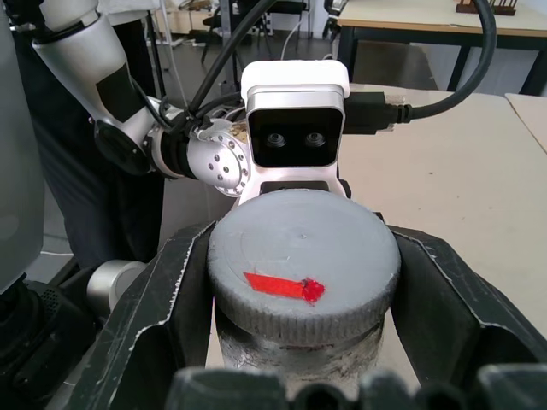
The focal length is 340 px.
[request] How much is the width of the grey ribbed lid? (Unit: cm) Leave out the unit.
[reply] 4.5
